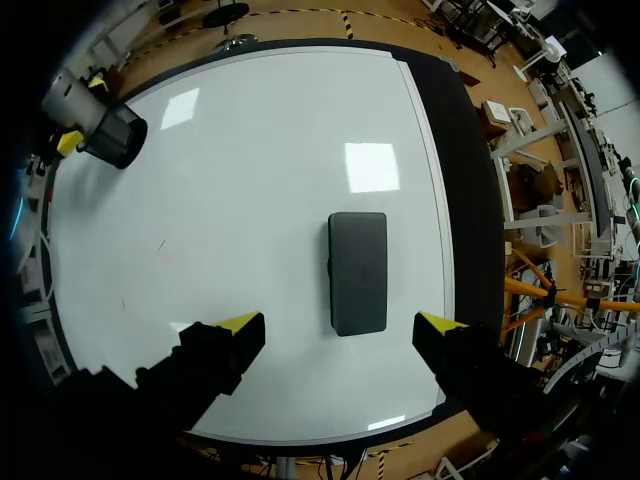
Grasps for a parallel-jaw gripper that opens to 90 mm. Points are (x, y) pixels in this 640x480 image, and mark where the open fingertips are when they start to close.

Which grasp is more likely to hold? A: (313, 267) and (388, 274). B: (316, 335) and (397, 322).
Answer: A

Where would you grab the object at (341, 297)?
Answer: [[308, 259], [392, 281]]

